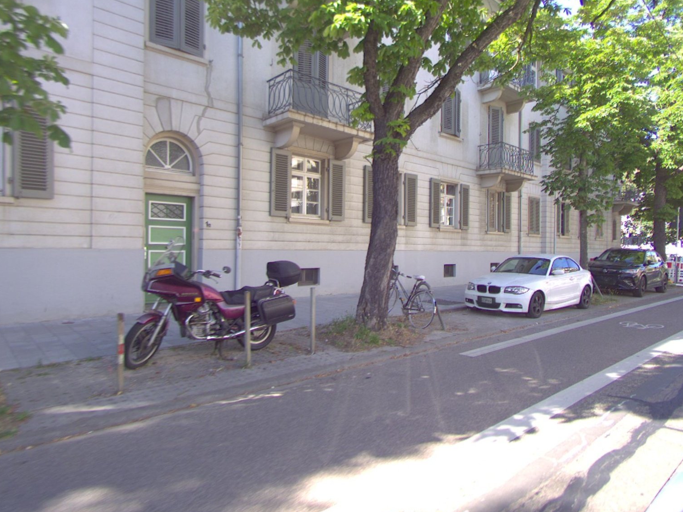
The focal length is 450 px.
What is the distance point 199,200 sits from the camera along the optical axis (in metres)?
10.1

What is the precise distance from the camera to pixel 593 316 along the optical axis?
1045 cm

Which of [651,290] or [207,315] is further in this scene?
[651,290]

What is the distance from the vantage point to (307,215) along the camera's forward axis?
1217 cm

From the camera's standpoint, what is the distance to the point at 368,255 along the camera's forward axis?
7600 millimetres

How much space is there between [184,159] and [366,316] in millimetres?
6169

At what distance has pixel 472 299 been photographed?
10601 millimetres

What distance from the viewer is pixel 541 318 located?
9824 millimetres

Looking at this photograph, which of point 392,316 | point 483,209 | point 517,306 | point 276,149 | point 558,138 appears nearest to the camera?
point 392,316

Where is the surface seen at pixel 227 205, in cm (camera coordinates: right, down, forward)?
(-266, -115, 1043)

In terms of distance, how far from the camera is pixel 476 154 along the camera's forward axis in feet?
57.7

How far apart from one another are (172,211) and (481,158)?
41.0 ft

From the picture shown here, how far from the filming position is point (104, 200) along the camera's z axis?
8.40 m

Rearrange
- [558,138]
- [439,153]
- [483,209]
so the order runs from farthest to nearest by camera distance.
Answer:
[483,209] > [439,153] > [558,138]

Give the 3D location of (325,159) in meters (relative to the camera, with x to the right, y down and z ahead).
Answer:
(-0.44, -2.60, 12.41)

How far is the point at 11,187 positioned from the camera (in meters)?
7.41

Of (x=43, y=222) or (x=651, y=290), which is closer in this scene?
(x=43, y=222)

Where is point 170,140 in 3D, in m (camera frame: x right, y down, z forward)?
(-3.81, -2.49, 9.89)

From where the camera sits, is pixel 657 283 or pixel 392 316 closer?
pixel 392 316

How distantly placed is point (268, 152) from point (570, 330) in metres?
7.67

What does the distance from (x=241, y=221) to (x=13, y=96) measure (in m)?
6.89

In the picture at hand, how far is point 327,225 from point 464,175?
718 centimetres

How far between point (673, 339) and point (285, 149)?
885 cm
